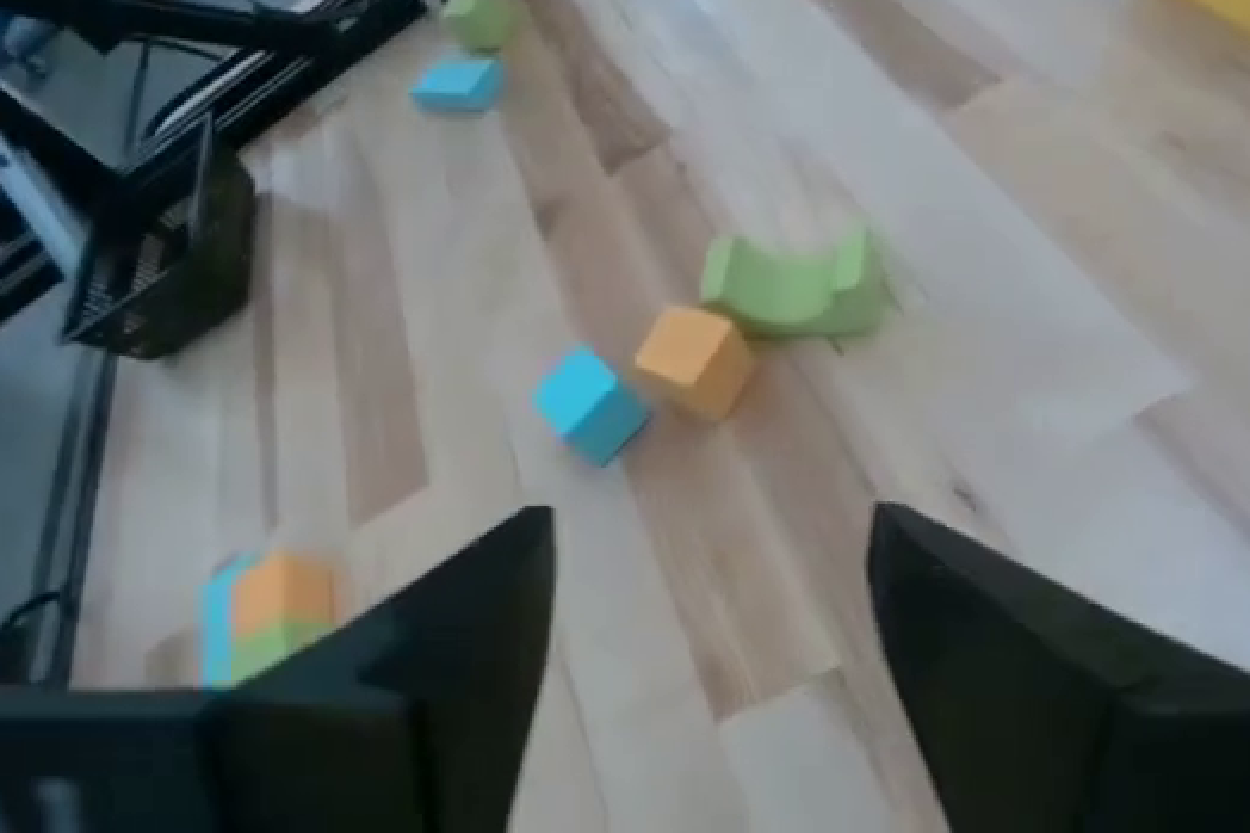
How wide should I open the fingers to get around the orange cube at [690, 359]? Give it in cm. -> 4.1
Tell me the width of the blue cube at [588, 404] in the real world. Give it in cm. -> 4.1
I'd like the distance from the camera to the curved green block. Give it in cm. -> 29.2
